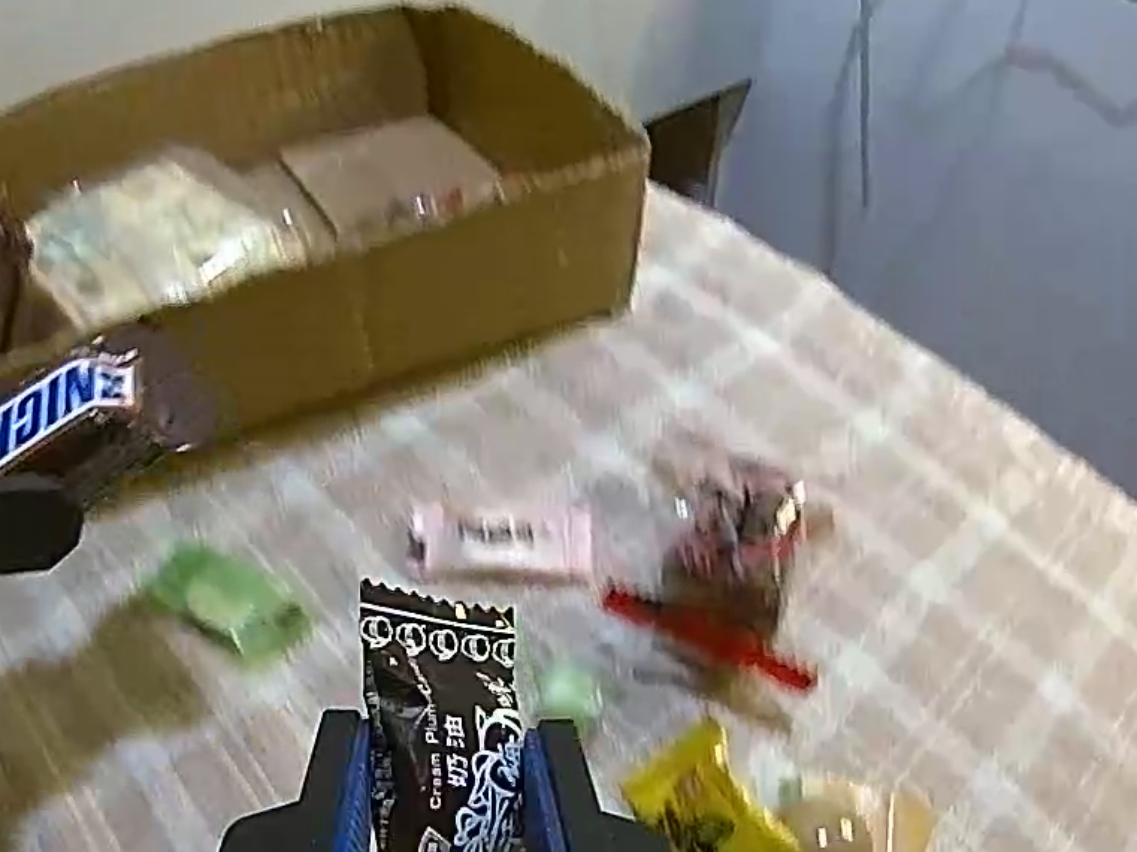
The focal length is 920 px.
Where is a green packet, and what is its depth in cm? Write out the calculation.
Pixel: (230, 600)
Edge pixels: (206, 638), (256, 561)
Size in pixels = √((256 - 206)² + (638 - 561)²) = 92 px
True size ≈ 2.5 cm
Distance = focal length × true size / size in pixels = 920 × 2.5 / 92 = 25.0 cm
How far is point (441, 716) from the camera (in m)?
0.12
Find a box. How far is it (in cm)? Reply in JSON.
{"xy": [432, 301], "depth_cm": 27.0}
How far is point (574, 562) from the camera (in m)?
0.24
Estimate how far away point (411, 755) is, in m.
0.12
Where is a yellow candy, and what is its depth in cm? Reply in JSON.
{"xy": [716, 824], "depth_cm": 18.6}
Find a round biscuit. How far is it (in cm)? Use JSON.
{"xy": [835, 831], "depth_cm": 18.3}
